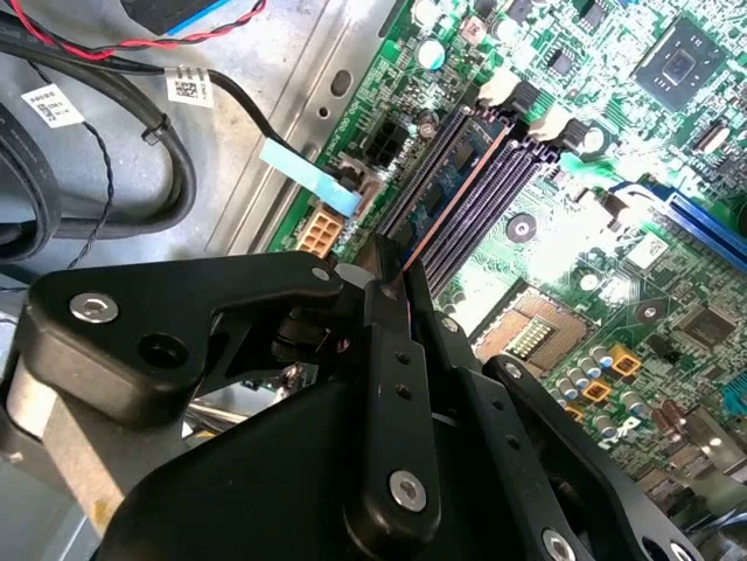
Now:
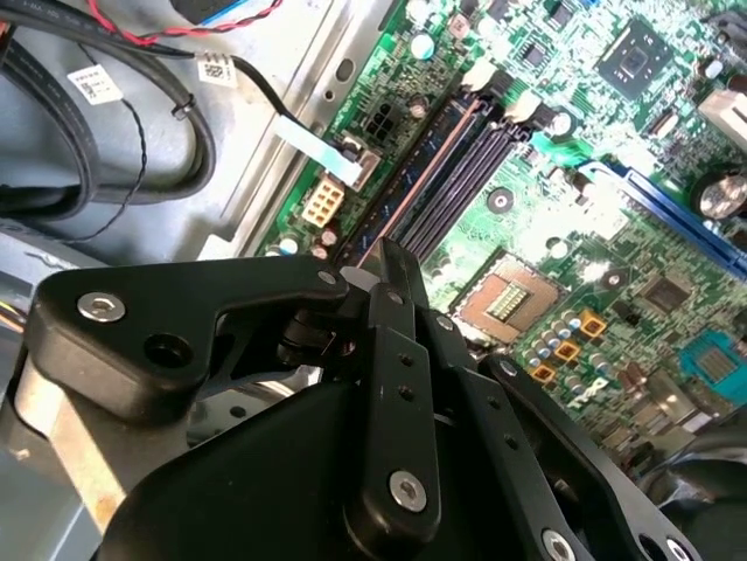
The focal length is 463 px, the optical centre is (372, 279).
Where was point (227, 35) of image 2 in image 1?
[202, 46]
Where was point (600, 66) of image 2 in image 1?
[638, 72]
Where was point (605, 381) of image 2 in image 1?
[637, 420]
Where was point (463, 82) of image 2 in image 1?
[481, 95]
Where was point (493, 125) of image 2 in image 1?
[514, 144]
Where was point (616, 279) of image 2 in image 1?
[653, 312]
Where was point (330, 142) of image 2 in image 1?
[326, 167]
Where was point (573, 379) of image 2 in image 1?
[602, 419]
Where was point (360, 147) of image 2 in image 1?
[360, 172]
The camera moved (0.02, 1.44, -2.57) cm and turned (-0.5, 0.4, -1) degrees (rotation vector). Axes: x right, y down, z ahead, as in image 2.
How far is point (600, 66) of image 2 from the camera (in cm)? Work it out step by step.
In image 1: (638, 72)
Lens distortion: small
Corrected for the turn = (638, 72) rotated by (0.5, -0.4, 1) degrees = (638, 73)
Disparity in x = 638 - 600 = 38 px
Pixels from centre = 638 - 372 = 266 px
Depth = (focal length * move right - pixels from centre * move ahead) / disparity = (463 * 0.02 - 266 * (-2.57)) / 38 = (9.26 - (-683.62)) / 38 = 692.88 / 38 = 18.2 cm
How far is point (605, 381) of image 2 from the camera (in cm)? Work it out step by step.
In image 1: (637, 420)
Lens distortion: small
Corrected for the turn = (637, 420) rotated by (0.5, -0.4, 1) degrees = (630, 420)
Disparity in y = 420 - 381 = 39 px
Pixels from centre = 420 - 279 = 141 px
Depth = (focal length * move down - pixels from centre * move ahead) / disparity = (463 * 1.44 - 141 * (-2.57)) / 39 = (666.72 - (-362.37)) / 39 = 1029.09 / 39 = 26.4 cm
